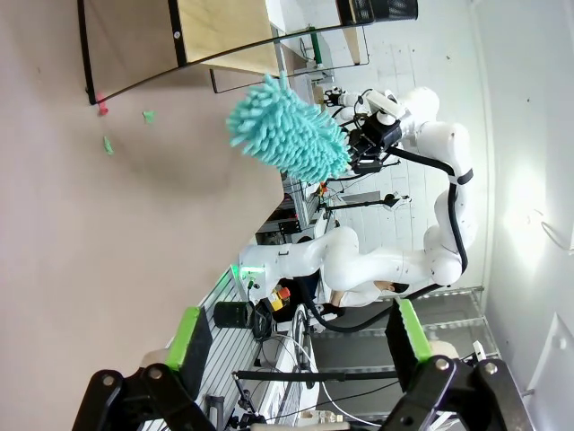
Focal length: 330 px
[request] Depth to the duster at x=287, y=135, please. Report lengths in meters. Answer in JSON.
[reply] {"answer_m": 0.4}
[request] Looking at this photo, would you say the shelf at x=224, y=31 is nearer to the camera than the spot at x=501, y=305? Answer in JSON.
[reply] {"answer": true}
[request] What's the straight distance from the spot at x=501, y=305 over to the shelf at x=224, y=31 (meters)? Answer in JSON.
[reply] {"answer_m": 3.6}
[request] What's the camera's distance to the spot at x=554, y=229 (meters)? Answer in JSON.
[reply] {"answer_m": 1.8}
